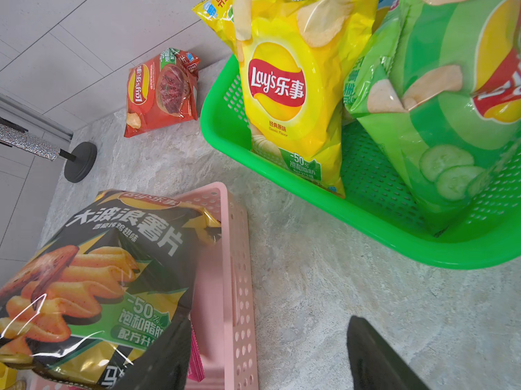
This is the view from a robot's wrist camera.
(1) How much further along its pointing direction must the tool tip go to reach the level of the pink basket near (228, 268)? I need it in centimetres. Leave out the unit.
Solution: 13.8
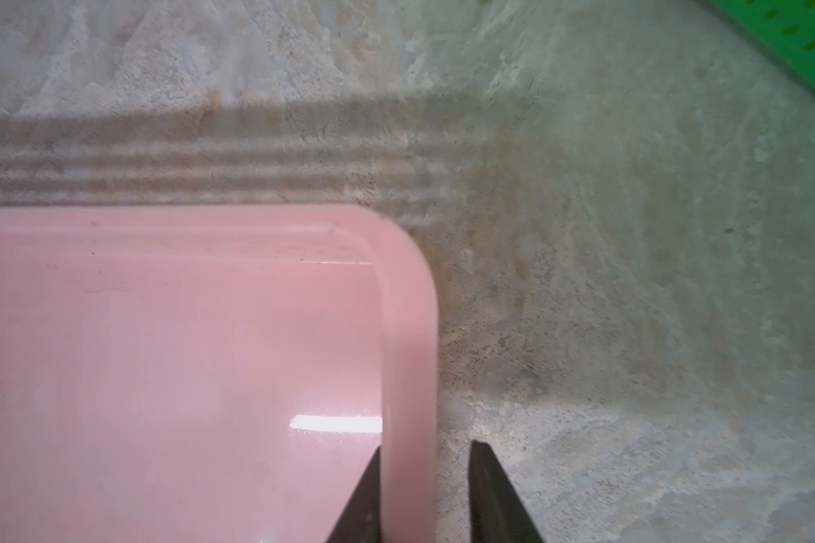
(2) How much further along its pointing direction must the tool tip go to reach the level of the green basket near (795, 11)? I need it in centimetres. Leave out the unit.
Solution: 6.8
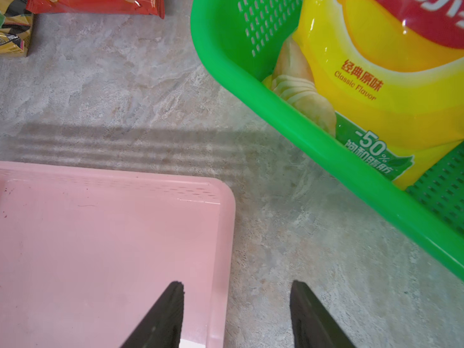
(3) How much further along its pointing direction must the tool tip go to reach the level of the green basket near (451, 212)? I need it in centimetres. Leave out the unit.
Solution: 9.1
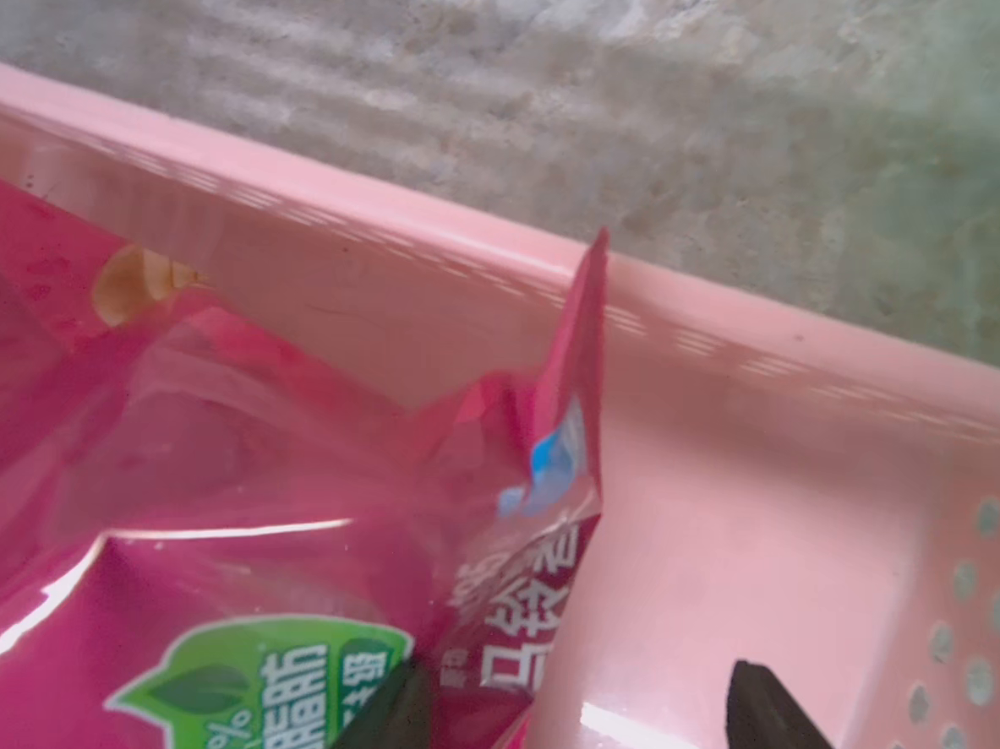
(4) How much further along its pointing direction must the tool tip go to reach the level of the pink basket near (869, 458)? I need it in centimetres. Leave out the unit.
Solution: 6.6
